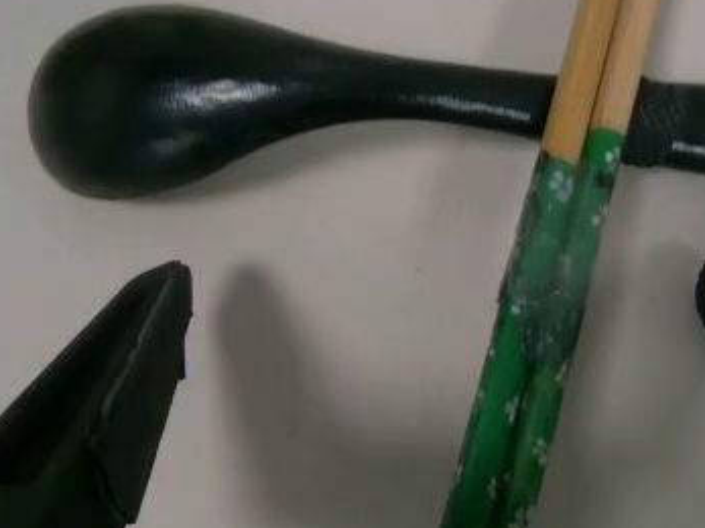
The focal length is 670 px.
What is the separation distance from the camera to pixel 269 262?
17.0 centimetres

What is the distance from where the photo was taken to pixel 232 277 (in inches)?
6.72

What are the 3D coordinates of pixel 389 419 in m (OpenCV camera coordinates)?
(0.009, 0.038, 0.158)

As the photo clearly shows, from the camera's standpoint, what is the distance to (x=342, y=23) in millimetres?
181

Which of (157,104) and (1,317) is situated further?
(1,317)

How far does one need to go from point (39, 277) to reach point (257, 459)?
2.94 inches

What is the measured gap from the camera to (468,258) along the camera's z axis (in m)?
0.16

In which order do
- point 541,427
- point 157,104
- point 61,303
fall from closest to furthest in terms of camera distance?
point 541,427 → point 157,104 → point 61,303

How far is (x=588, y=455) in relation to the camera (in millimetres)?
150

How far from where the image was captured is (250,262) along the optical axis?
17.1 cm

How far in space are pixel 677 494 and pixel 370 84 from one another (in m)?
0.12

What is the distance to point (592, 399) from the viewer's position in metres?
0.15

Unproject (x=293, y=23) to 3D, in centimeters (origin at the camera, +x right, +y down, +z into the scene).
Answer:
(-1.5, -6.4, 18.3)

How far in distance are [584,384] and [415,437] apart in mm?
42

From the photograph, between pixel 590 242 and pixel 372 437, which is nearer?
pixel 590 242

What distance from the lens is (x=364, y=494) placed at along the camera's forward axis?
0.509ft

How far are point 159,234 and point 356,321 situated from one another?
56 mm

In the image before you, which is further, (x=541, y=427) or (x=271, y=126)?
(x=271, y=126)

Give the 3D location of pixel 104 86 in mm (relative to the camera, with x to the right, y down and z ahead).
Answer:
(-53, -38, 148)

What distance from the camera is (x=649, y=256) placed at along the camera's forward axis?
0.16 meters

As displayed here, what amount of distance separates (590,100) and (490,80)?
0.073 ft

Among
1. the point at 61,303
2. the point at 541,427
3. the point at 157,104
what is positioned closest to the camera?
the point at 541,427

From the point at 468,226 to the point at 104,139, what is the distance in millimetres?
86
